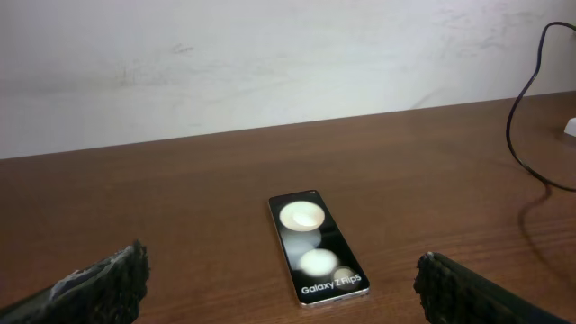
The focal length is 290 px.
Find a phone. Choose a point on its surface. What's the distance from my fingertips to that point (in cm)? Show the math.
Where the fingertips would meet: at (285, 266), depth: about 9.5 cm
Phone: at (328, 277), depth: about 28.6 cm
Ahead = object depth - fingertip depth = 28.6 - 9.5 = 19.1 cm
Right of the fingertips: about 4.1 cm
Down from the fingertips: about 7.9 cm
Distance = sqrt(ahead^2 + right^2 + down^2) = sqrt(19.1^2 + 4.1^2 + 7.9^2) = 21.1 cm
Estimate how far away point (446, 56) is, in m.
0.64
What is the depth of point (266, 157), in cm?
51.4
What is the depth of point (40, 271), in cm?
31.4
